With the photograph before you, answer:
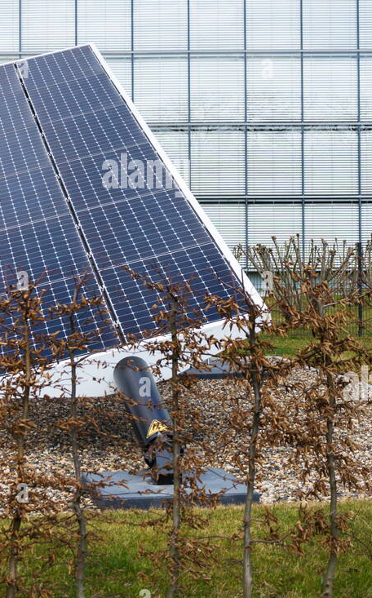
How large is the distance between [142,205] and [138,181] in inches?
28.0

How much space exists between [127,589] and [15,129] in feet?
30.8

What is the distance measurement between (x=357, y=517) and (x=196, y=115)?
72.5 ft

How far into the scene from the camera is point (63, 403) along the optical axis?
14.5 metres

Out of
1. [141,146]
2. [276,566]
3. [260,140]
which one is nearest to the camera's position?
[276,566]

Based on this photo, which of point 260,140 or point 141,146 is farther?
point 260,140

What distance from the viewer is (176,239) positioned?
37.6ft

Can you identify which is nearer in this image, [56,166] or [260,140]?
[56,166]

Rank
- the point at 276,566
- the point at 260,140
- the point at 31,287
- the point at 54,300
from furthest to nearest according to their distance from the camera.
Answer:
the point at 260,140 > the point at 54,300 > the point at 276,566 > the point at 31,287

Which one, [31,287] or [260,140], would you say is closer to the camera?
[31,287]

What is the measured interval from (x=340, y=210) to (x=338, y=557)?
74.5 feet

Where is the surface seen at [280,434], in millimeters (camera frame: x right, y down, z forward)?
(728, 1043, 7140)

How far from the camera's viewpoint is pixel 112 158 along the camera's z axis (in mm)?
13502

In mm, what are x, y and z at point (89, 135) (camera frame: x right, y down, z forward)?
(-1572, -2651, 14375)

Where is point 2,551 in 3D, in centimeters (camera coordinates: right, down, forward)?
(-134, 184, 671)

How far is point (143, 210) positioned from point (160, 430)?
220 inches

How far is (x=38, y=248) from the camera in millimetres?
11464

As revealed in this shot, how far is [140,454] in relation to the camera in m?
11.5

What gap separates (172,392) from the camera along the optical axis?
707 centimetres

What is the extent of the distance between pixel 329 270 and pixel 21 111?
913 centimetres

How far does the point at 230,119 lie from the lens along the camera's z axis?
29815 millimetres

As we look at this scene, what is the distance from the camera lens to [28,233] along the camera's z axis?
468 inches

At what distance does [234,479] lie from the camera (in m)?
10.3
